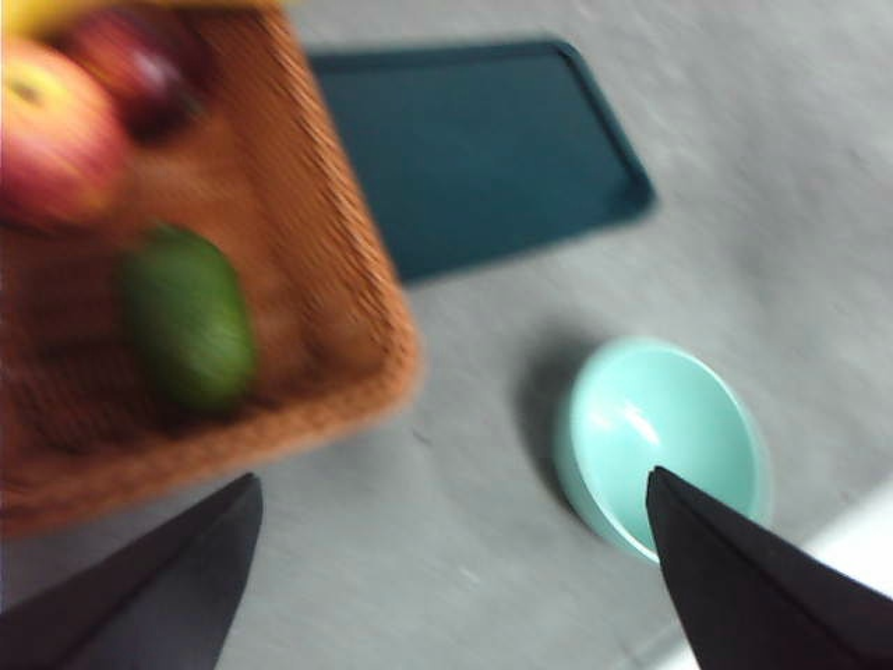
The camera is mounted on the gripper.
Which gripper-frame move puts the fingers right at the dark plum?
left by 0.149 meters, up by 0.082 meters, forward by 0.216 meters
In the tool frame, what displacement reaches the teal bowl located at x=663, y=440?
right by 0.130 meters, down by 0.133 meters, forward by 0.250 meters
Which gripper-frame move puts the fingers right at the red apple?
left by 0.165 meters, up by 0.056 meters, forward by 0.163 meters
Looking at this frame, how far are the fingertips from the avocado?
about 0.184 meters
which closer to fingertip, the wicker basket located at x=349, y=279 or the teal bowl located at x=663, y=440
the wicker basket
